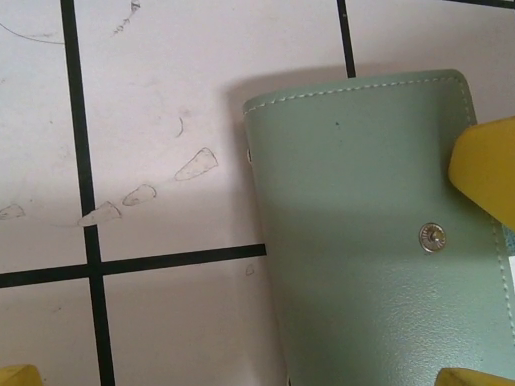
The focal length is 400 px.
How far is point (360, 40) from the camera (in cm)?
15.4
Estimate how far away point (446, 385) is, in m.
0.09
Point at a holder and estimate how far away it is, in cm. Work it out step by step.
Position in the image: (369, 260)
Edge pixels: (269, 273), (503, 232)
Apparent size = √((503 - 269)² + (273 - 232)²) = 238 px
True size ≈ 7.5 cm
Depth = focal length · true size / apparent size = 400 · 7.5 / 238 = 12.6 cm
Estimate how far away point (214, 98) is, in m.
0.13
